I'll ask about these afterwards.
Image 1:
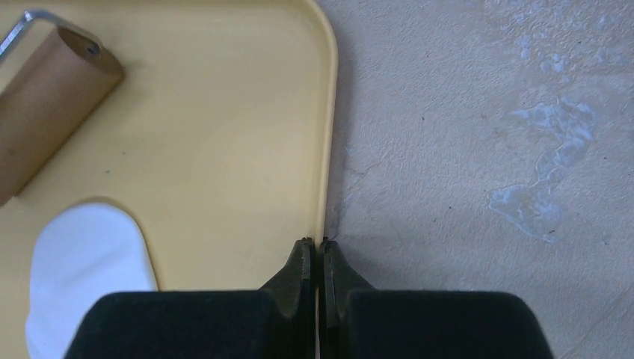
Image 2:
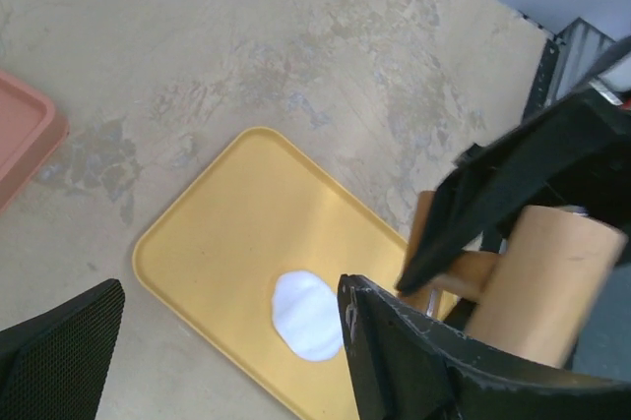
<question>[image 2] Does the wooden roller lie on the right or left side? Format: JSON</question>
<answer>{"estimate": "right"}</answer>
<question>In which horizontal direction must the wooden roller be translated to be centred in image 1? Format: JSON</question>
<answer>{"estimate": "right"}</answer>
